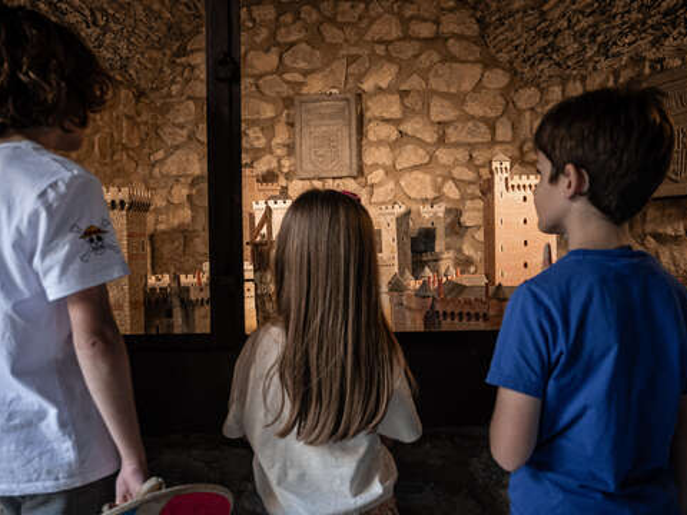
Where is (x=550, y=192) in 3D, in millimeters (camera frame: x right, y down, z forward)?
(469, -148, 1166)

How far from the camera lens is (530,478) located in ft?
3.72

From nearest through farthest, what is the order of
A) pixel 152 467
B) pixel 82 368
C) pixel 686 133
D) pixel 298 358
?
pixel 82 368
pixel 298 358
pixel 152 467
pixel 686 133

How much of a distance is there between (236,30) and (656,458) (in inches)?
77.6

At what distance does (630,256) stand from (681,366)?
255 millimetres

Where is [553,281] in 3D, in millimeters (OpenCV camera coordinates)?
(438, 49, 1073)

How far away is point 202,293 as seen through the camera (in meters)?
2.06

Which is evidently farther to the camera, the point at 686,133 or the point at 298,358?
the point at 686,133

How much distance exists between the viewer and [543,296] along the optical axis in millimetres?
1059

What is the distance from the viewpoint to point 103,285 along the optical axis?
1.07 metres

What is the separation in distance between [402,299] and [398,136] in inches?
64.4

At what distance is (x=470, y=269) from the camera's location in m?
2.42

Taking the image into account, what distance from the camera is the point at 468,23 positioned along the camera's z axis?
3.65m

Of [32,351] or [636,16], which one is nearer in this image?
[32,351]

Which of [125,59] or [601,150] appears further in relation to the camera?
[125,59]

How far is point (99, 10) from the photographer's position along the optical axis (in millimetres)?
2122

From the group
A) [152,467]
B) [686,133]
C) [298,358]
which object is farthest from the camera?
[686,133]

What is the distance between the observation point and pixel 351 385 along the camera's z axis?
128 centimetres

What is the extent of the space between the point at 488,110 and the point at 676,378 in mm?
2784

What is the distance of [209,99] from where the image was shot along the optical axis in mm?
2006

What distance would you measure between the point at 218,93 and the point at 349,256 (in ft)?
3.52

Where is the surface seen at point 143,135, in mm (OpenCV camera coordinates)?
(-864, -529, 2174)

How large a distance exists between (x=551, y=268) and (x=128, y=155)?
175 centimetres
